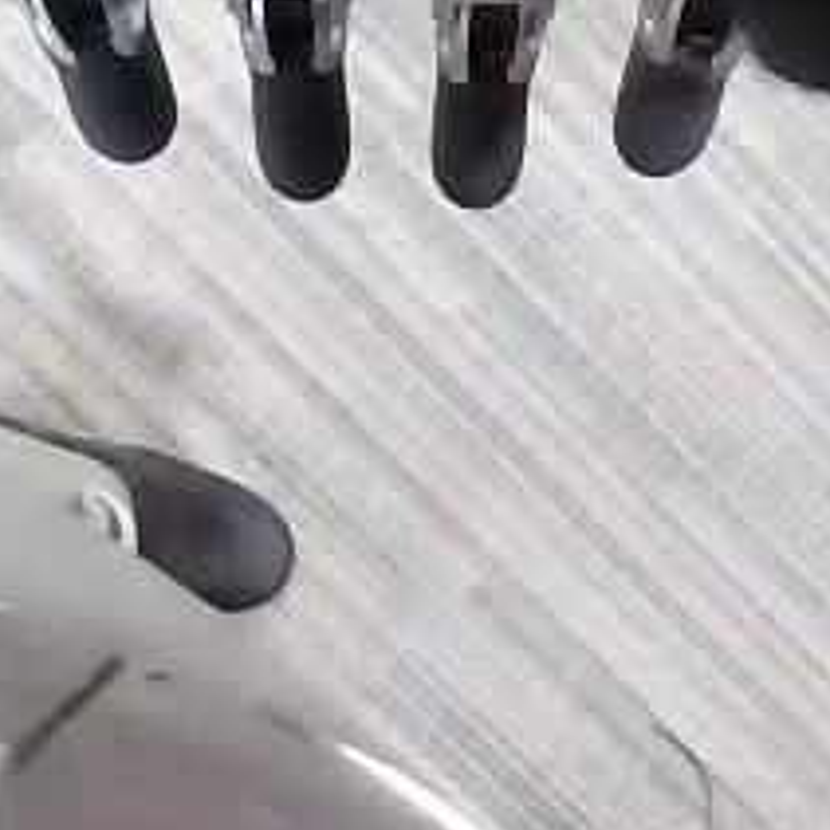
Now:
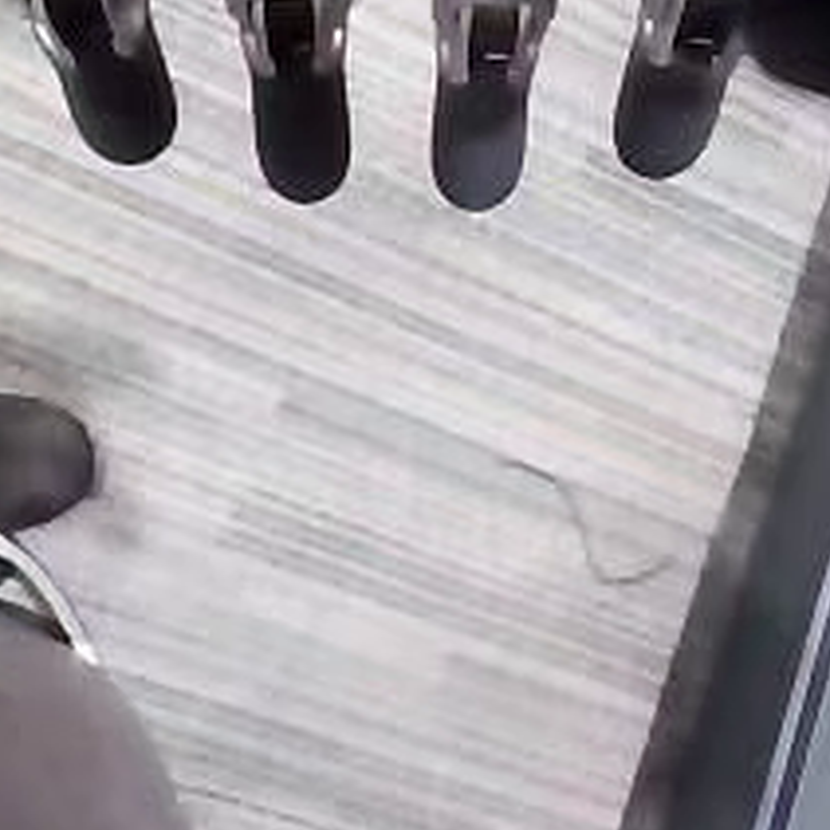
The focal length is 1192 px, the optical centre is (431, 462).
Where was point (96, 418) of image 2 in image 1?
[306, 536]
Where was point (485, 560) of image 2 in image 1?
[605, 816]
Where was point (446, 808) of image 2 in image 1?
out of view
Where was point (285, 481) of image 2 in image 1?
[449, 663]
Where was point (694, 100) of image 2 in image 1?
on the gripper
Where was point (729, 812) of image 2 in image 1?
out of view
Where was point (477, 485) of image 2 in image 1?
[625, 741]
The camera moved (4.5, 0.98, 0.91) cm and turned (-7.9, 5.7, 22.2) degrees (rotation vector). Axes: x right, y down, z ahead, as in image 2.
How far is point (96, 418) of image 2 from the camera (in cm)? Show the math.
In image 1: (306, 536)
Lens distortion: small
With the camera's turn undone = (306, 536) rotated by (7.9, -5.7, -22.2) degrees = (194, 441)
Disparity in x = 194 - 96 = 98 px
Pixels from centre = 194 - 431 = -237 px
Depth = (focal length × move right - pixels from centre × move ahead) / disparity = (1192 × 4.5 - (-237) × 0.91) / 98 = (5364 - (-215.67)) / 98 = 5579.67 / 98 = 56.9 cm
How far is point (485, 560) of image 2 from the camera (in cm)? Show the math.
In image 1: (605, 816)
Lens distortion: small
With the camera's turn undone = (605, 816) rotated by (7.9, -5.7, -22.2) degrees = (570, 578)
Disparity in x = 570 - 485 = 85 px
Pixels from centre = 570 - 431 = 139 px
Depth = (focal length × move right - pixels from centre × move ahead) / disparity = (1192 × 4.5 - 139 × 0.91) / 85 = (5364 - 126.49) / 85 = 5237.51 / 85 = 61.6 cm
